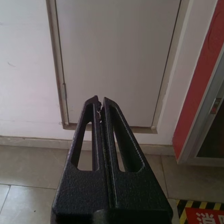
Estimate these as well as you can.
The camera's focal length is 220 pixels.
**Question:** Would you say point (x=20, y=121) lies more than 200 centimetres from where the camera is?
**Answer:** no

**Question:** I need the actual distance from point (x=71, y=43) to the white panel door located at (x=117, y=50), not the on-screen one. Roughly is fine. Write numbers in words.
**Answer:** twenty-two centimetres

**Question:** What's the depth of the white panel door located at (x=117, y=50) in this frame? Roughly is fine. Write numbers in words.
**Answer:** one hundred five centimetres

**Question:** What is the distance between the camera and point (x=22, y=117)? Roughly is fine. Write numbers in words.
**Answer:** one hundred twenty-nine centimetres

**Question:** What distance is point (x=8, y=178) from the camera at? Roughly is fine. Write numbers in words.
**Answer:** one hundred twenty-six centimetres

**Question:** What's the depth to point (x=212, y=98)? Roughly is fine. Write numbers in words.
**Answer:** ninety-five centimetres

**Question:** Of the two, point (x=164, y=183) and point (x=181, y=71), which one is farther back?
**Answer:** point (x=164, y=183)

